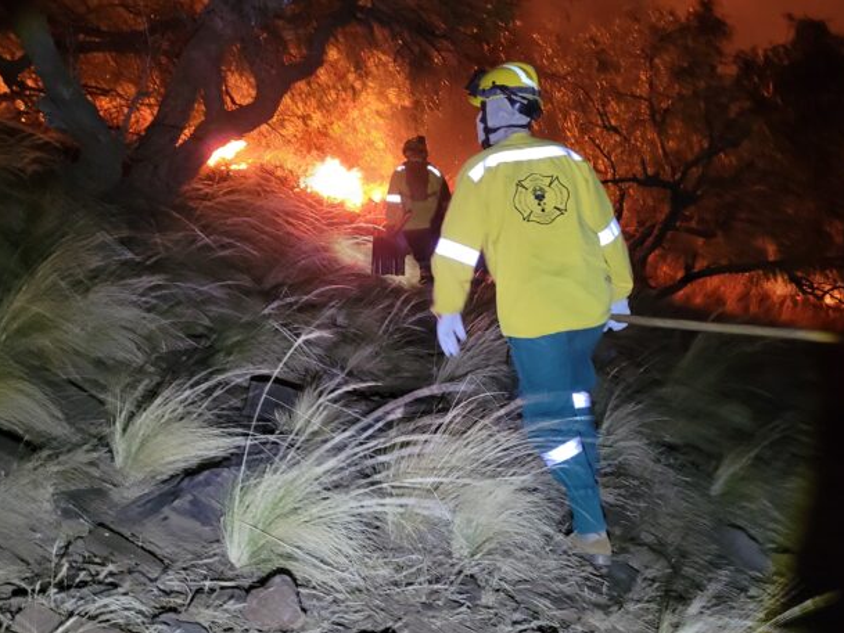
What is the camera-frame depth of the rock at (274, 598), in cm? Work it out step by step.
Edges: (242, 612), (305, 612)
Physical size parallel to the image plane: about 21.2 cm
Size in the image = 305 - 242 = 63 px
Focal length: about 800 px
Depth = focal length * physical size / size in the image = 800 * 21.2 / 63 = 269.2 cm
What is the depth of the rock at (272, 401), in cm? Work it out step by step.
Edges: (245, 398), (298, 398)
Physical size parallel to the image plane: about 27.7 cm
Size in the image = 298 - 245 = 53 px
Depth = focal length * physical size / size in the image = 800 * 27.7 / 53 = 418.1 cm
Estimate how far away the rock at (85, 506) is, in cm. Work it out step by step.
Edges: (54, 496), (115, 510)
Physical size parallel to the image plane: about 23.2 cm
Size in the image = sqrt((115 - 54)^2 + (510 - 496)^2) = 63 px
Depth = focal length * physical size / size in the image = 800 * 23.2 / 63 = 294.6 cm
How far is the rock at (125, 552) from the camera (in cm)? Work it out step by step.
Edges: (87, 532), (163, 573)
Physical size parallel to the image plane: about 30.0 cm
Size in the image = sqrt((163 - 87)^2 + (573 - 532)^2) = 86 px
Depth = focal length * physical size / size in the image = 800 * 30.0 / 86 = 279.1 cm
